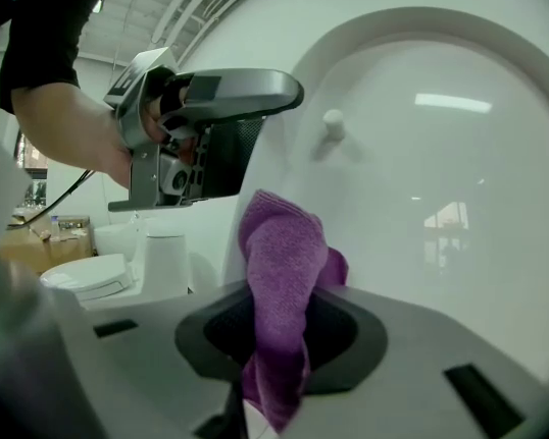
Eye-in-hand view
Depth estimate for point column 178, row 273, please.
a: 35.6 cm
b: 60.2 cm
b
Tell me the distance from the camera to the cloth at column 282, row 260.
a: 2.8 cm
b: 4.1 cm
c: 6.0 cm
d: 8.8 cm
d
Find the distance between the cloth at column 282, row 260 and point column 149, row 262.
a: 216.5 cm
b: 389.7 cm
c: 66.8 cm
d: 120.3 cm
c
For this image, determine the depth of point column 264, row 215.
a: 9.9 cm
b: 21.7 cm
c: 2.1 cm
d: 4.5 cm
a
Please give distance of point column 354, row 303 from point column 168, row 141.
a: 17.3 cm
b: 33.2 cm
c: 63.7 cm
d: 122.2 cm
a
